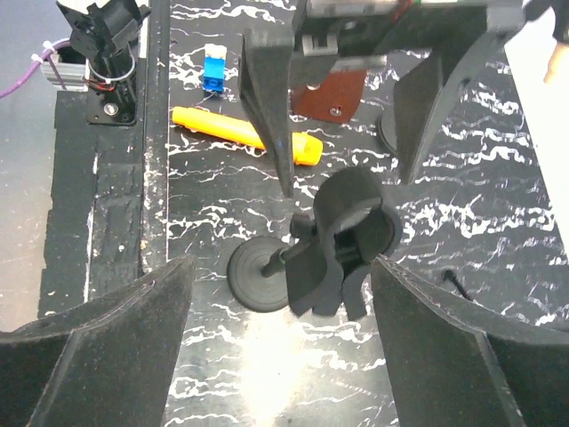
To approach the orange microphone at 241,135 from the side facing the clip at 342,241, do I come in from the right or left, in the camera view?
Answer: right
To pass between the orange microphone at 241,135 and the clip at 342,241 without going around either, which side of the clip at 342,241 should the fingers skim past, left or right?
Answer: left
